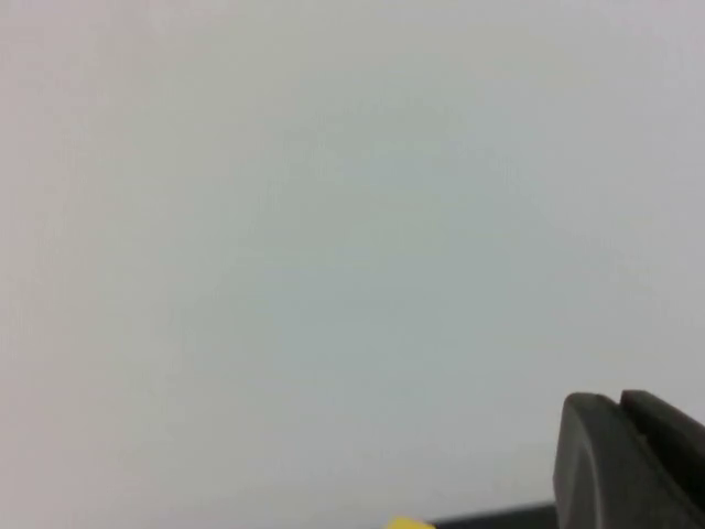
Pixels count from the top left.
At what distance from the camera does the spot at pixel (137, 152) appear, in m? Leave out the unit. 0.41
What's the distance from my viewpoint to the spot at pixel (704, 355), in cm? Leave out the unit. 47
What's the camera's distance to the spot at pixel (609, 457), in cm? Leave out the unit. 9
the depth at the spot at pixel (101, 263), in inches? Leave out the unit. 17
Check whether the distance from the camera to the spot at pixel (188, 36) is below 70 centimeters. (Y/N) Y
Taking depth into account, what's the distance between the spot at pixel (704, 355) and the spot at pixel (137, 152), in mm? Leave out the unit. 401
